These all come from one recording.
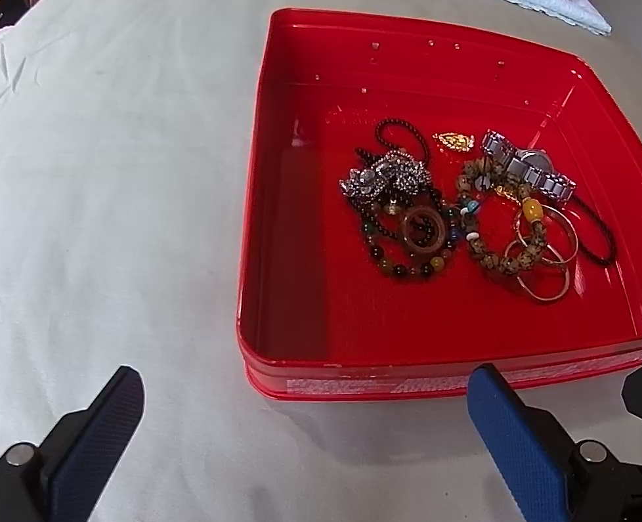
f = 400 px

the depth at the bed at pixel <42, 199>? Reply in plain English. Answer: In this image, the depth of the bed at pixel <42, 199> is roughly 21.9 centimeters.
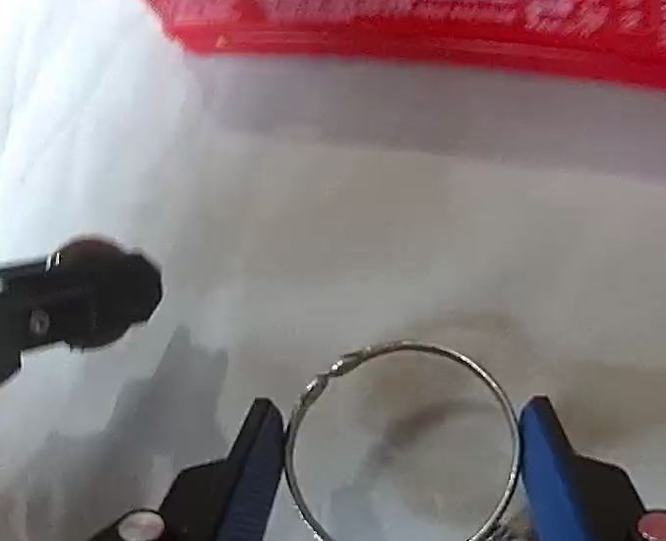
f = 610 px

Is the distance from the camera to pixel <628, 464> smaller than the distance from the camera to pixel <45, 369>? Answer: yes
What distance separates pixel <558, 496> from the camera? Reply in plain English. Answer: Pixel <558, 496> lies at roughly 8.6 centimeters from the camera.
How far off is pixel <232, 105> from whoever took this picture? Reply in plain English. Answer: Measured from the camera, pixel <232, 105> is 19.8 centimeters away.
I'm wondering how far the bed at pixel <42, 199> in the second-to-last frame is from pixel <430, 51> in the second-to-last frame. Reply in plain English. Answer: Straight-line distance, pixel <430, 51> in the second-to-last frame to the bed at pixel <42, 199> in the second-to-last frame: 29.0 centimeters.
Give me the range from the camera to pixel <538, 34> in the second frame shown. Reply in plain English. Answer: The depth at pixel <538, 34> in the second frame shown is 14.4 centimeters.
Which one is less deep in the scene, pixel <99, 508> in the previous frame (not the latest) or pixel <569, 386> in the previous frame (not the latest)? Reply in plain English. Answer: Comparing how far pixel <99, 508> in the previous frame (not the latest) and pixel <569, 386> in the previous frame (not the latest) are from the camera, the nearer is pixel <99, 508> in the previous frame (not the latest).
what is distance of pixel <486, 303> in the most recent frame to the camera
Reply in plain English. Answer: From the lens, pixel <486, 303> in the most recent frame is about 14.2 centimeters away.
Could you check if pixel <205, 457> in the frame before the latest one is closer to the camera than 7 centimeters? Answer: no
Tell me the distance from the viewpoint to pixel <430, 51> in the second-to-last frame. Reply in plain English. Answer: Pixel <430, 51> in the second-to-last frame appears at a camera distance of 25.7 centimeters.
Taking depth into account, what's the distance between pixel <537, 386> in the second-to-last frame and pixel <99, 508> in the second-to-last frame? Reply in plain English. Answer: Taking depth into account, pixel <537, 386> in the second-to-last frame and pixel <99, 508> in the second-to-last frame are 22.9 centimeters apart.
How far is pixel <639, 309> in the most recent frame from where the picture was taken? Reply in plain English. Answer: Pixel <639, 309> in the most recent frame has a depth from the camera of 12.7 centimeters.
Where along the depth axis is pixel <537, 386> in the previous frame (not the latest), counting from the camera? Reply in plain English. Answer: From the look of it, pixel <537, 386> in the previous frame (not the latest) is 18.7 centimeters from the camera.
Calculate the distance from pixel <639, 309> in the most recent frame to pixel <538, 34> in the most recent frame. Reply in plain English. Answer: A string stretched from pixel <639, 309> in the most recent frame to pixel <538, 34> in the most recent frame would measure 7.6 centimeters.
